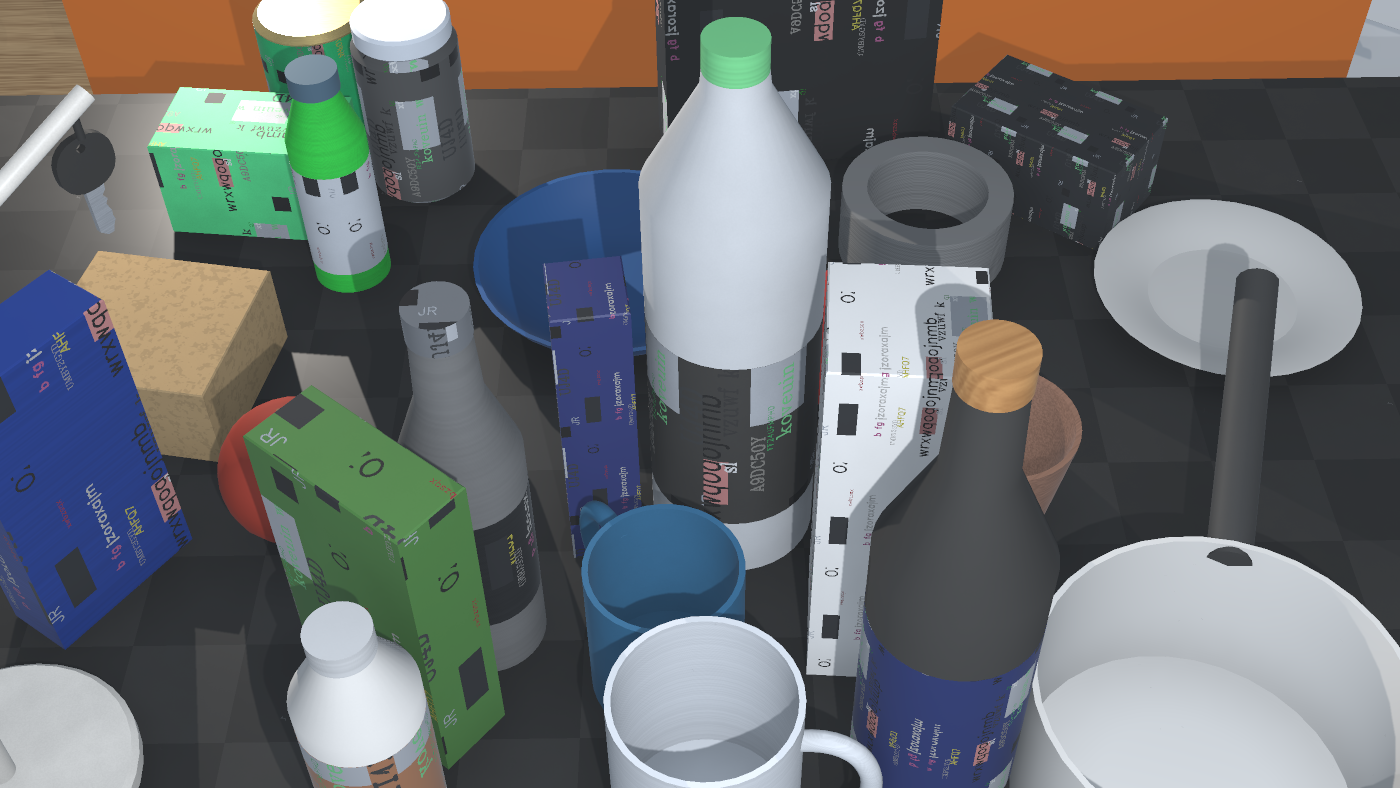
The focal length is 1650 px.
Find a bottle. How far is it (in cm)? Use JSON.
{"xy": [360, 706], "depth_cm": 69.6}
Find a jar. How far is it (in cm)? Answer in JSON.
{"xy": [412, 98], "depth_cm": 103.9}
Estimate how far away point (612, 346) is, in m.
0.79
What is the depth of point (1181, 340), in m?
1.00
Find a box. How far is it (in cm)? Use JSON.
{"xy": [190, 342], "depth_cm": 93.8}
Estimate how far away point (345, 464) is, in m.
0.71
